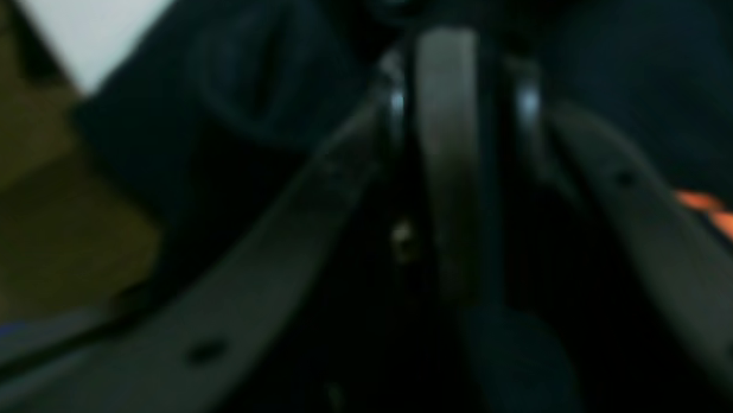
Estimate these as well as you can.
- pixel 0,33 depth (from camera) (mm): 968
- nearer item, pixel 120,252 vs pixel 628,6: pixel 628,6
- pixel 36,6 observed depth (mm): 213
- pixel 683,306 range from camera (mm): 58
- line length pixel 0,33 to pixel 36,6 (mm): 870
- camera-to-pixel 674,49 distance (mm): 156
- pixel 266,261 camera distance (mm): 74
